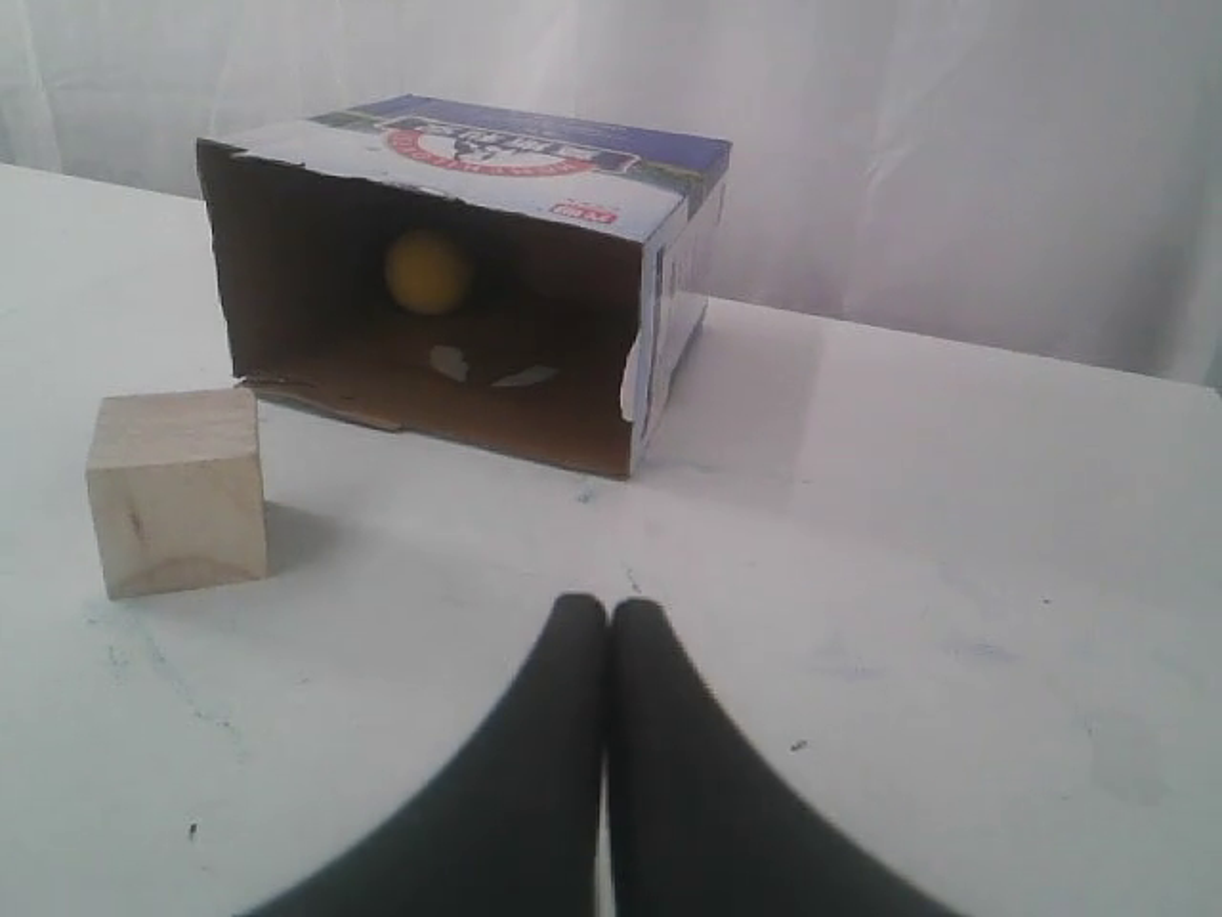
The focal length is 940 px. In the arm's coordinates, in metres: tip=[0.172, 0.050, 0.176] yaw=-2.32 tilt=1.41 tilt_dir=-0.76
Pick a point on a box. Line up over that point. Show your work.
Box: pixel (583, 220)
Spot straight below the gripper: below the image
Gap right in the image ≈ -0.005 m
Gap up in the image ≈ 0.342 m
Image right, in the arm's axes = (cos(yaw), sin(yaw)) = (cos(-2.32), sin(-2.32)) = (-0.681, -0.732)
Image up, in the arm's axes = (-sin(yaw), cos(yaw)) = (0.732, -0.681)
Move = gap right × image right + gap up × image up = -0.005 × (-0.681, -0.732) + 0.342 × (0.732, -0.681) = (0.254, -0.229) m
New position = tip + move = (0.172, 0.050) + (0.254, -0.229) = (0.426, -0.179) m
Length of the move = √(0.254² + (-0.229)²) = 0.342 m
Lined up before the move (within 0.02 m)? 0.342 ≥ 0.02, so no
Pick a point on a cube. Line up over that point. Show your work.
Cube: pixel (172, 476)
Spot straight below the gripper: below the image
Gap right in the image ≈ -0.159 m
Gap up in the image ≈ 0.219 m
Image right, in the arm's axes = (cos(yaw), sin(yaw)) = (cos(-2.32), sin(-2.32)) = (-0.681, -0.732)
Image up, in the arm's axes = (-sin(yaw), cos(yaw)) = (0.732, -0.681)
Move = gap right × image right + gap up × image up = -0.159 × (-0.681, -0.732) + 0.219 × (0.732, -0.681) = (0.269, -0.033) m
New position = tip + move = (0.172, 0.050) + (0.269, -0.033) = (0.441, 0.017) m
Length of the move = √(0.269² + (-0.033)²) = 0.271 m
Lined up before the move (within 0.02 m)? 0.271 ≥ 0.02, so no
